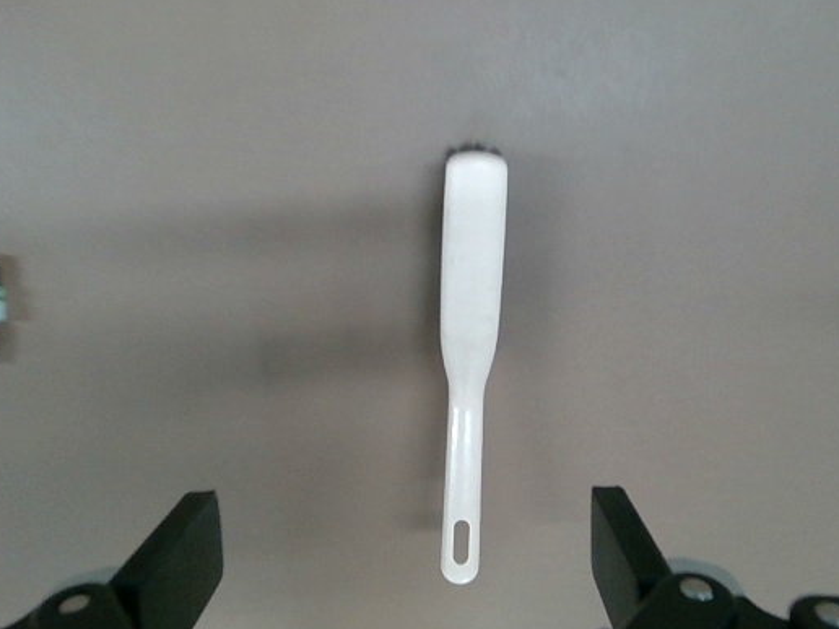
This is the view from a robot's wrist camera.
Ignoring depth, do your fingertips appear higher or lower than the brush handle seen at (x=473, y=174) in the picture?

lower

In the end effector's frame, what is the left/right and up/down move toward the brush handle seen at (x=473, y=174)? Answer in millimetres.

right by 29 / up by 92

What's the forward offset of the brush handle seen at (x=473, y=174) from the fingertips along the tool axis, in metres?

0.24

